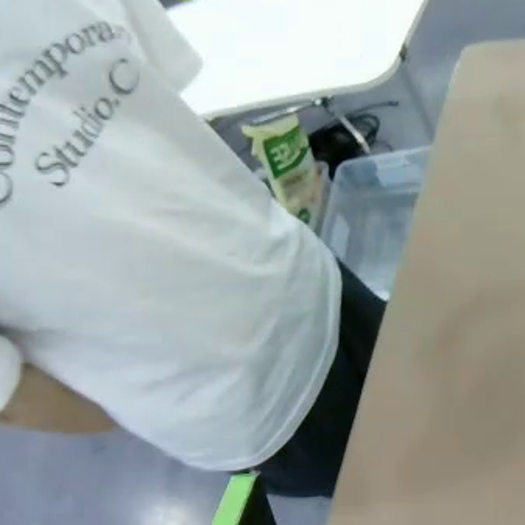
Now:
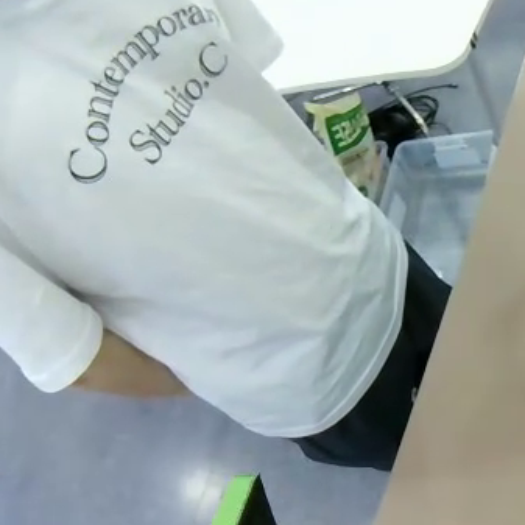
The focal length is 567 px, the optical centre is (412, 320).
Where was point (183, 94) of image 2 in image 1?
[92, 113]
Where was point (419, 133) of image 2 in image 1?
[361, 152]
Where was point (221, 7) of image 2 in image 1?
[137, 24]
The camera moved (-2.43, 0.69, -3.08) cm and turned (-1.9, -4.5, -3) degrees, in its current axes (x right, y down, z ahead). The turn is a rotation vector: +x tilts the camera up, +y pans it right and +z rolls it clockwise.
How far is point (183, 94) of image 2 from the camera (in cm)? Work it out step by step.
Match in image 1: (92, 113)
Lens distortion: too large to triangulate
Depth ≈ 46.7 cm
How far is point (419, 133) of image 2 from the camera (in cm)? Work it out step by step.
Match in image 1: (361, 152)
Lens distortion: too large to triangulate
Depth ≈ 209.4 cm
